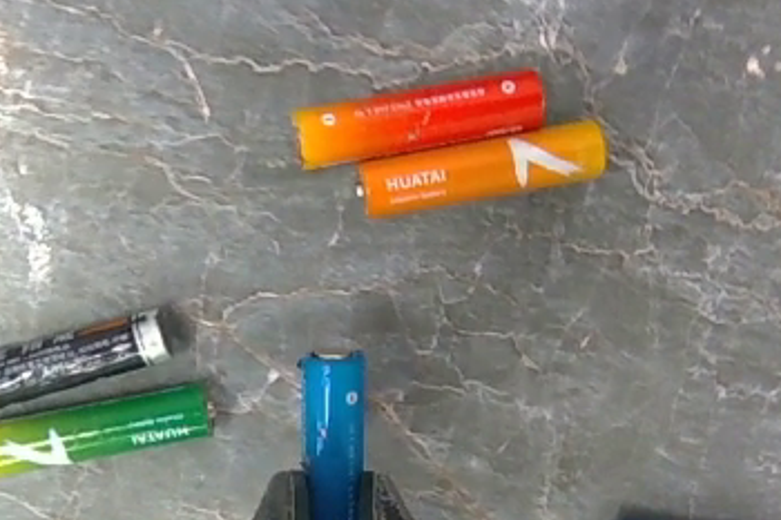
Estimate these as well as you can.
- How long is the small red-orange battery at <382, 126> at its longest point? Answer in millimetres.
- roughly 42 millimetres
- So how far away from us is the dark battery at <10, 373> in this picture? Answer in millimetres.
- roughly 153 millimetres
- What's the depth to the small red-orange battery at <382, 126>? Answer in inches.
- roughly 5.8 inches
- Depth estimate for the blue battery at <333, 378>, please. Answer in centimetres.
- roughly 13.9 centimetres
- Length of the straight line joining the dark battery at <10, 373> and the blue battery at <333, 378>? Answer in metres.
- roughly 0.059 metres
